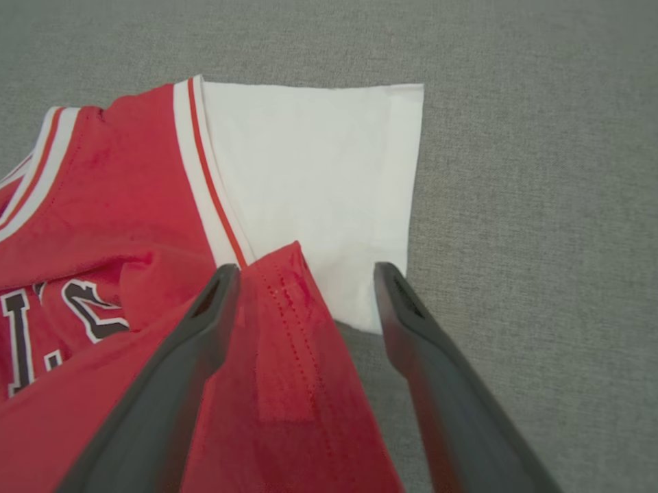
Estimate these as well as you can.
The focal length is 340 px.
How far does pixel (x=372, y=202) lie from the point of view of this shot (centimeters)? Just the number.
17.2
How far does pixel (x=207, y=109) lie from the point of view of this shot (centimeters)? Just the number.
18.2
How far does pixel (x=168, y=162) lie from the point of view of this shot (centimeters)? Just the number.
17.4
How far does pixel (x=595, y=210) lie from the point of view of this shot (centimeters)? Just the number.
17.5
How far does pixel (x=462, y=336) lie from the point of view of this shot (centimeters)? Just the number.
15.9
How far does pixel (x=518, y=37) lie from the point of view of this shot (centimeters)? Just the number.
20.9
